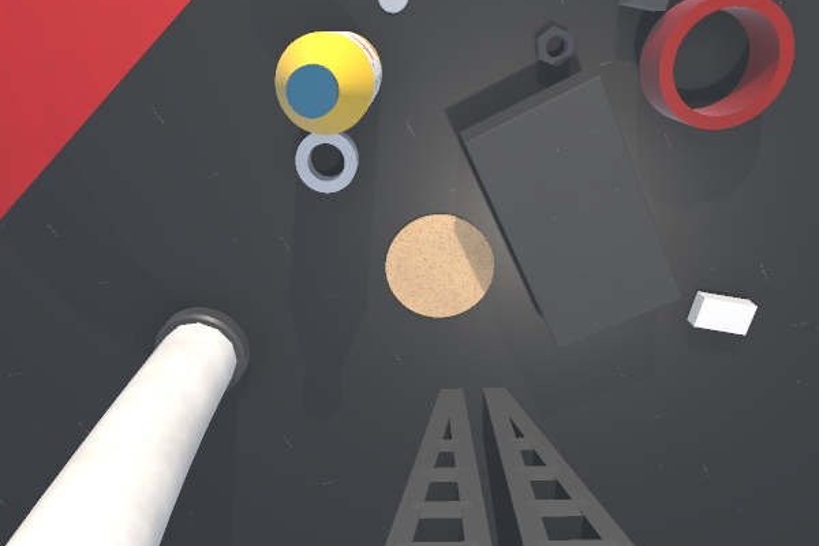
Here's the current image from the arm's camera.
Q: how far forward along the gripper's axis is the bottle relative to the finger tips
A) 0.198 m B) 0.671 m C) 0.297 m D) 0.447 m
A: C)
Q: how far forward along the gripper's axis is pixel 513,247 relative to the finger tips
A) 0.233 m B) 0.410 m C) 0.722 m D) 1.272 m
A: B)
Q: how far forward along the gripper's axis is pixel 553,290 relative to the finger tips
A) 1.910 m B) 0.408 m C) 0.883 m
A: B)
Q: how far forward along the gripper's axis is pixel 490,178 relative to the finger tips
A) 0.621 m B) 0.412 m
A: B)
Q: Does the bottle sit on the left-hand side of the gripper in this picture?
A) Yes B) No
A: A)
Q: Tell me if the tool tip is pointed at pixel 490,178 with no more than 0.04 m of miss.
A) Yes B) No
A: B)
